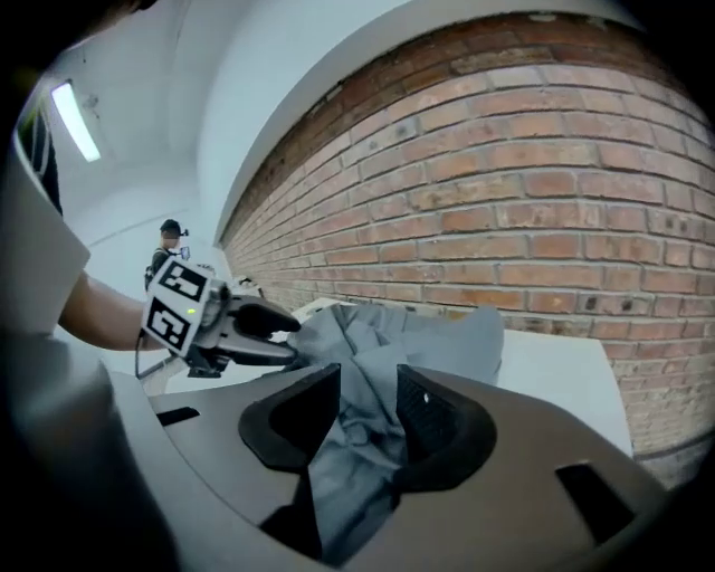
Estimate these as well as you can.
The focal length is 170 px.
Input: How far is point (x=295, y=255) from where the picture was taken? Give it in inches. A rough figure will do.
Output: 31 in
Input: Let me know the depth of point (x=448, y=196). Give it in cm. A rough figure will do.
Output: 32 cm
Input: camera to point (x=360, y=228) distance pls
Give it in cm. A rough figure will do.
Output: 49 cm
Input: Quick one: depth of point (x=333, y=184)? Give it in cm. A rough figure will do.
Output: 49 cm
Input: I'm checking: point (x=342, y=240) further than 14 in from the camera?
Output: Yes
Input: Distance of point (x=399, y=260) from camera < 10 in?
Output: No
